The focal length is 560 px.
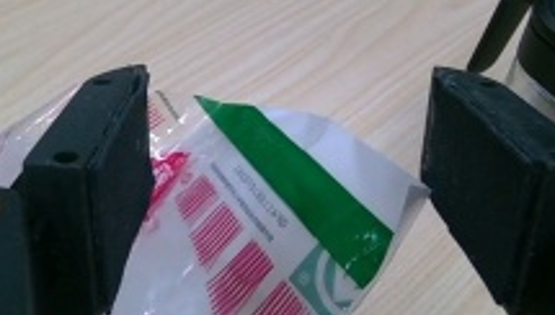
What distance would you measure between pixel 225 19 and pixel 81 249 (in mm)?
254

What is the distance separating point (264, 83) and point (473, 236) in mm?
196

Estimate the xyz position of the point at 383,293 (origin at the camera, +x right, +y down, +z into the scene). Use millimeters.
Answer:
(38, 49, 210)

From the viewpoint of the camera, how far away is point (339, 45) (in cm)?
30.1

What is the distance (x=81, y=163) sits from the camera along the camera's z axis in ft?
0.240

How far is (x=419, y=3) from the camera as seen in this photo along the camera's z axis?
0.327m

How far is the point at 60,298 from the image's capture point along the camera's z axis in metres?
0.080

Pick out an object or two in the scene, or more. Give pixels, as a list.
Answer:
- pink printed pouch (223, 254)

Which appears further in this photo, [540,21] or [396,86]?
[396,86]

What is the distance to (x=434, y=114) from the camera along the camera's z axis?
0.348ft

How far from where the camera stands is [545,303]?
0.279ft

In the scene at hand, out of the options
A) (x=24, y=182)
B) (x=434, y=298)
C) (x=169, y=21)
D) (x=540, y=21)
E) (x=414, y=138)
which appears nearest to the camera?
(x=24, y=182)

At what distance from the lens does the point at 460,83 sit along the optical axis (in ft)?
0.332

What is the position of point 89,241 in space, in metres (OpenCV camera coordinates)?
(-0.026, 0.011, 0.077)

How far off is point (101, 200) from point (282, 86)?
208 millimetres

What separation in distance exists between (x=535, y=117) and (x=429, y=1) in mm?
260

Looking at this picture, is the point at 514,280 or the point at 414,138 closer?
the point at 514,280

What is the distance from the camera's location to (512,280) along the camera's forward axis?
8.4 centimetres
